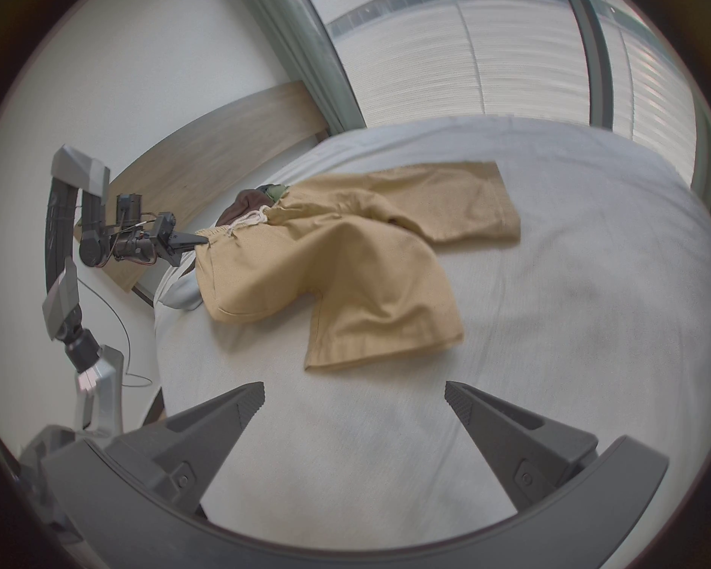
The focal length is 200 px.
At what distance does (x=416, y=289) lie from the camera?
0.482 feet

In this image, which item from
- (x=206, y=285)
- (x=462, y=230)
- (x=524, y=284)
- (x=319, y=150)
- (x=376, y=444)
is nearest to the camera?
(x=376, y=444)

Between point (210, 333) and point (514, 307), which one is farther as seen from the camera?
point (210, 333)

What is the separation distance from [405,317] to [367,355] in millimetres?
45

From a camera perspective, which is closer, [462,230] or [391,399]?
[391,399]

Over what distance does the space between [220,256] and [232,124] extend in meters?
0.991

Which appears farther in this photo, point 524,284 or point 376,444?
point 524,284

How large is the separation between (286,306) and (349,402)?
149mm

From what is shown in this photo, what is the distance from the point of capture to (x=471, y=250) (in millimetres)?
194

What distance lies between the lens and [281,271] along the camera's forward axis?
193 millimetres

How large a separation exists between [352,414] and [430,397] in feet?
0.208

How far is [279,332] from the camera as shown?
22.4 centimetres

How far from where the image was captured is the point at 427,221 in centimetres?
23.8

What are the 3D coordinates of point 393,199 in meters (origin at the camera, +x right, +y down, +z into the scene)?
(0.065, -0.144, 0.315)

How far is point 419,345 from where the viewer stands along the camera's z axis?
0.133 metres

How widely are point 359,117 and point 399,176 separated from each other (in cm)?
110.4

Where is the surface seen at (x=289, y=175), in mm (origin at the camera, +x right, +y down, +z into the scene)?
(-292, -484, 771)

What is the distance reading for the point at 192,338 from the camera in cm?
29.4

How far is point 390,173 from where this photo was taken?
0.348m

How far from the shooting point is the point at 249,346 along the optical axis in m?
0.227

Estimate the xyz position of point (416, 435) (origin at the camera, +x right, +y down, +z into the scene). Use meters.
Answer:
(0.044, 0.107, 0.114)

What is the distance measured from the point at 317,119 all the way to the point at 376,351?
1502 mm

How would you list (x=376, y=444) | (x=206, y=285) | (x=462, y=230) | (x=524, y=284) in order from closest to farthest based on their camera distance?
(x=376, y=444) < (x=524, y=284) < (x=462, y=230) < (x=206, y=285)
